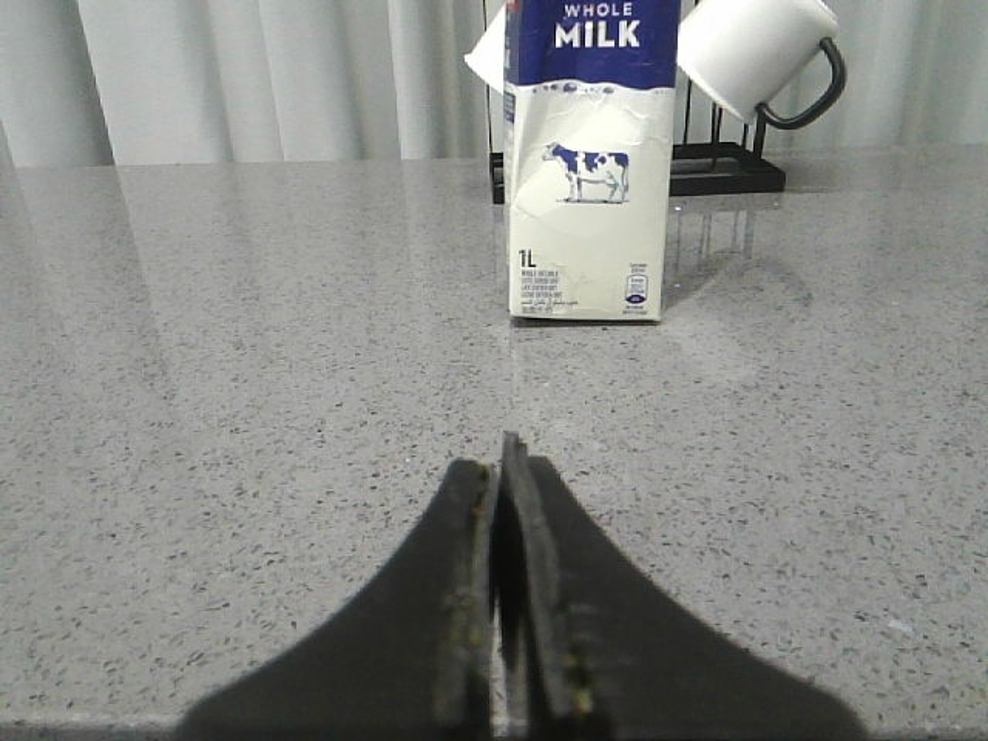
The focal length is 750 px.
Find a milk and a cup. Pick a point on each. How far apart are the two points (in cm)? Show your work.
Milk: pixel (588, 65), depth ≈ 32.1 cm
Cup: pixel (743, 47), depth ≈ 51.6 cm
Gap across the image ≈ 15.2 cm
Depth gap = 51.6 − 32.1 = 19.5 cm
Straight-line distance = √(gap across the image² + depth gap²) = √(15.2² + 19.5²) = 24.7 cm
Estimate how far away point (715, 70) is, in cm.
52.7
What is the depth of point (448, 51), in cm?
72.7
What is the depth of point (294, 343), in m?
0.368
